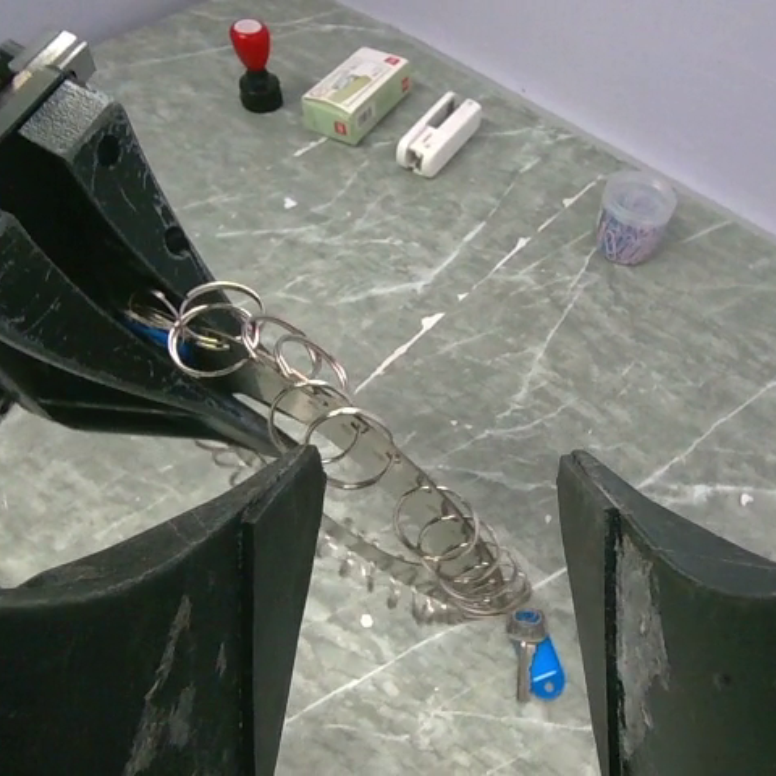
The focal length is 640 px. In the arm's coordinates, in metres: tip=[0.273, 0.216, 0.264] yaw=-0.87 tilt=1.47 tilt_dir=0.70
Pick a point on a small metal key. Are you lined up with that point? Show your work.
Small metal key: at (527, 626)
Where the gripper would land if lowered straight down: (429, 662)
Gap right in the picture: about 0.057 m
Gap up in the picture: about 0.021 m
Picture right, in the arm's axes = (cos(yaw), sin(yaw)) = (cos(-0.87), sin(-0.87)) = (0.645, -0.764)
Picture up, in the arm's axes = (-sin(yaw), cos(yaw)) = (0.764, 0.645)
Move = gap right * picture right + gap up * picture up = 0.057 * (0.645, -0.764) + 0.021 * (0.764, 0.645) = (0.053, -0.030) m
Goal = tip + move = (0.273, 0.216) + (0.053, -0.030) = (0.326, 0.186) m
Length of the move = sqrt(0.053^2 + (-0.030)^2) = 0.061 m
Lined up (within 0.02 m)? 0.061 >= 0.02, so no
